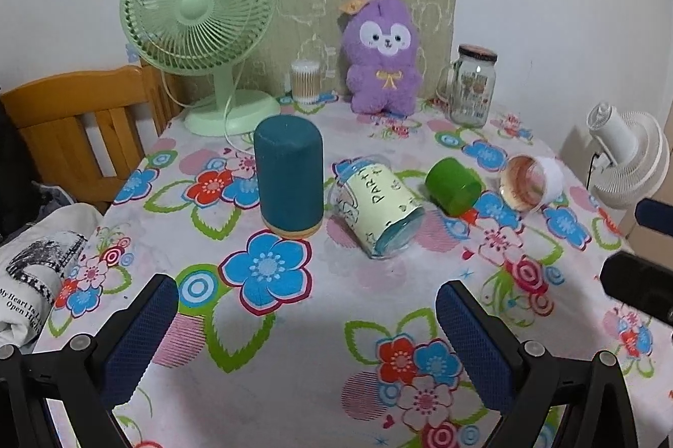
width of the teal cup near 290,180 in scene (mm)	60
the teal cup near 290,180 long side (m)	0.117
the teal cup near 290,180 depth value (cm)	26.3
